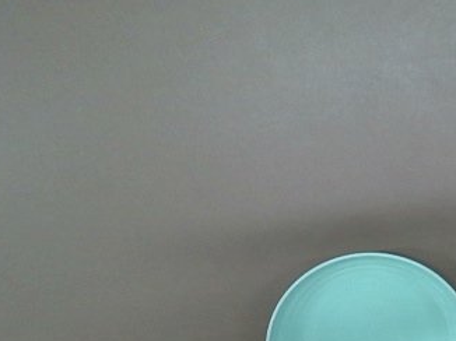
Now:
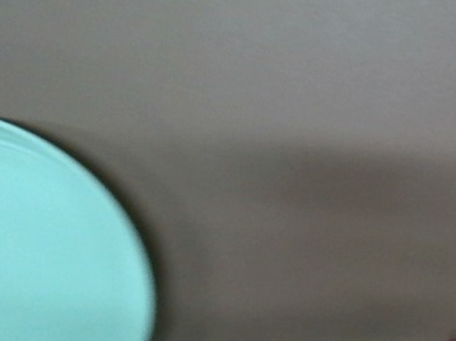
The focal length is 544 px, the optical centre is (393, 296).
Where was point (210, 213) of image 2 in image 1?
out of view
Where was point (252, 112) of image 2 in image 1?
out of view
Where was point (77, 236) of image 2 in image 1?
[418, 314]
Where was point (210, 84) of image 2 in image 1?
out of view
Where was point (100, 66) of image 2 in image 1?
[423, 206]
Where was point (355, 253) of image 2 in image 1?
out of view
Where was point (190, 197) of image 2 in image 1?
out of view
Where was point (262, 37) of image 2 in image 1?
out of view
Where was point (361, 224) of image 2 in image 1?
out of view
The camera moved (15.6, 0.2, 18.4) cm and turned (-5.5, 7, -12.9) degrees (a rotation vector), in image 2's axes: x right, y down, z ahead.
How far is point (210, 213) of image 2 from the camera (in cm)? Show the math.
In image 1: out of view, so can't triangulate
Depth ≈ 33.8 cm
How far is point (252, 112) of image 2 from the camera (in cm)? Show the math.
In image 1: out of view, so can't triangulate
Depth ≈ 31.8 cm
